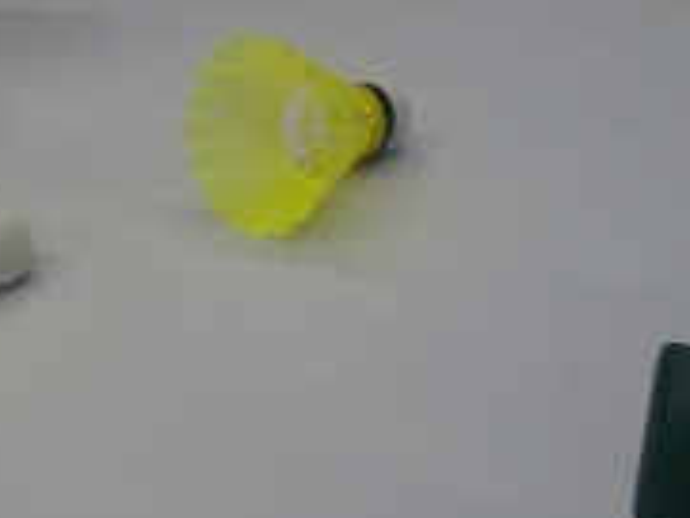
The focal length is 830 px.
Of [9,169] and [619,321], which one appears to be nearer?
[619,321]

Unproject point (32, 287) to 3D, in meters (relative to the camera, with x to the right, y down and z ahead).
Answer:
(-0.103, 0.009, 0.262)

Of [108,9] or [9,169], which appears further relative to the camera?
[108,9]

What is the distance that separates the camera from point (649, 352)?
22.3cm

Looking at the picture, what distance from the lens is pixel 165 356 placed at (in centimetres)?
23.0

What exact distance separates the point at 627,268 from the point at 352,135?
9.8 cm

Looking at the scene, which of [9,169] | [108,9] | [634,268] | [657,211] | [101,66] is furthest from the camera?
[108,9]

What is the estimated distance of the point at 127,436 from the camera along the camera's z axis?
0.666ft

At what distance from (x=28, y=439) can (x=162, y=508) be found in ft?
0.151

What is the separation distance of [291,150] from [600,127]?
0.388 feet

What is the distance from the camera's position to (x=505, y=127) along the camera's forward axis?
340mm

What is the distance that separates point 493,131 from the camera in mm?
337

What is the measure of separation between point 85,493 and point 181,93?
248mm

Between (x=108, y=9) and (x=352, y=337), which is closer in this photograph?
(x=352, y=337)

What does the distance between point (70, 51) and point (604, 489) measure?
0.389 m

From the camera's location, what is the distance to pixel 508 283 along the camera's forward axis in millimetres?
252

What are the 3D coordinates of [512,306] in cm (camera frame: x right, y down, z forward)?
(4.6, 1.4, 24.2)

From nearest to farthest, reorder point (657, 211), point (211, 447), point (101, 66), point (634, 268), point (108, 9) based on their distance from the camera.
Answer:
point (211, 447), point (634, 268), point (657, 211), point (101, 66), point (108, 9)

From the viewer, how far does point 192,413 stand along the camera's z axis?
0.686 ft

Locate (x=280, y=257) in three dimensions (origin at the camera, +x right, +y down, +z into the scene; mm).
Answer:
(-22, 0, 270)

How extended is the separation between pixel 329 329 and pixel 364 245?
1.77 inches

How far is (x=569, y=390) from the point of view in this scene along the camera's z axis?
21.2cm

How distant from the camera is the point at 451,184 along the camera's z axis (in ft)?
0.997
